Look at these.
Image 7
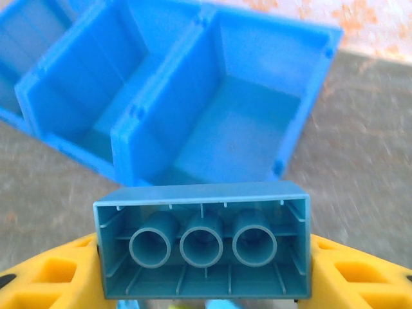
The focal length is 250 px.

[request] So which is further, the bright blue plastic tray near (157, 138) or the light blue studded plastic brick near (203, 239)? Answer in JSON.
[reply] {"answer": "bright blue plastic tray"}
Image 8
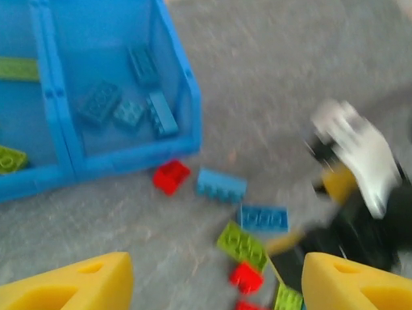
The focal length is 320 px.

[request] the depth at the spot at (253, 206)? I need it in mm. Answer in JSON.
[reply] {"answer_mm": 410}
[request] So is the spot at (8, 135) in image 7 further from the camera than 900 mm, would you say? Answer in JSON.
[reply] {"answer": false}
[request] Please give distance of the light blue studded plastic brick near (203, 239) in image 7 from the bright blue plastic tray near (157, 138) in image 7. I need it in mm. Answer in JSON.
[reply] {"answer_mm": 212}
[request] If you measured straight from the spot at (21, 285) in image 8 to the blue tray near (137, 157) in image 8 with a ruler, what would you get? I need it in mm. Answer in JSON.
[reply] {"answer_mm": 311}
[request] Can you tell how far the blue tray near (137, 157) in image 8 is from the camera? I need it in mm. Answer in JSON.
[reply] {"answer_mm": 378}
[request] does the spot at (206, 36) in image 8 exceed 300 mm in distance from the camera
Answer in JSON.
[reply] {"answer": true}
